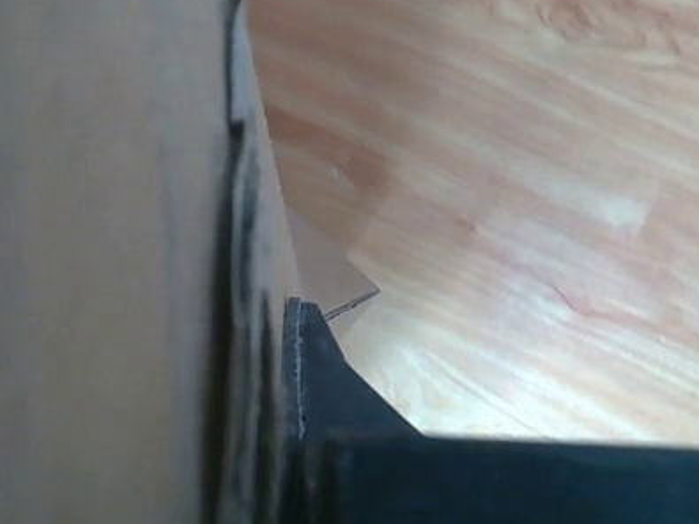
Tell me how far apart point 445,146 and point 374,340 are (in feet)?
0.313

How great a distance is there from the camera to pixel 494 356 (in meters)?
0.354

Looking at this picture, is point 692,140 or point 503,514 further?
point 692,140

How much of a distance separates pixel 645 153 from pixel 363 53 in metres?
0.129

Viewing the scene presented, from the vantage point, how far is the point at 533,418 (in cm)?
35.6

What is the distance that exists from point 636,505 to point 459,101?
12.59 inches

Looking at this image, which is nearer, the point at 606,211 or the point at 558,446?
the point at 558,446

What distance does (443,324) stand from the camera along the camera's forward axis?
355mm

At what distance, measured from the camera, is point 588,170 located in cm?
33.9

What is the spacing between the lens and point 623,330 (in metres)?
0.346

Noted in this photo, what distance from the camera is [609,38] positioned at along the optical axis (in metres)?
0.330

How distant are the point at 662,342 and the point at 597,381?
3.2cm

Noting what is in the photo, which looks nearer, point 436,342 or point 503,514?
point 503,514

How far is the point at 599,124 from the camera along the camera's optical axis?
0.336 m

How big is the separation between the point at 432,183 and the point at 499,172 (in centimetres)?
3.0

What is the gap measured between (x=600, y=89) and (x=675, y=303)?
0.098 m

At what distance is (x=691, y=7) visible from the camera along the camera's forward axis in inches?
12.80

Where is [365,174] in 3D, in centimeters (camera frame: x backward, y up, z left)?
(-35.0, 4.1, -0.7)

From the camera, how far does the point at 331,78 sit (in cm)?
34.6

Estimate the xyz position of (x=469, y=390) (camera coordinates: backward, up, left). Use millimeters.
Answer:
(-358, -58, -54)

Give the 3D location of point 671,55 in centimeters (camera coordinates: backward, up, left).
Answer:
(-32.9, 8.7, -13.5)
